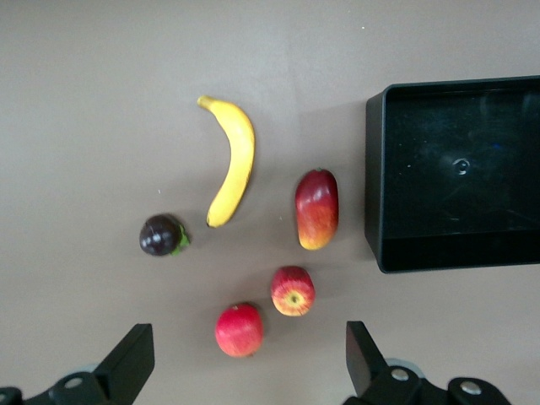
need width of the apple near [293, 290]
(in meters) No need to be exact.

Around 0.07 m across.

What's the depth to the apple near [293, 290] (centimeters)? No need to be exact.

Roughly 48 cm.

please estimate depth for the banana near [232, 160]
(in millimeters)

It's roughly 465 mm from the lens.

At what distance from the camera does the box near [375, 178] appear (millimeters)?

Close to 434 mm.

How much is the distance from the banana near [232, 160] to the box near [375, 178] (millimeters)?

Close to 199 mm.

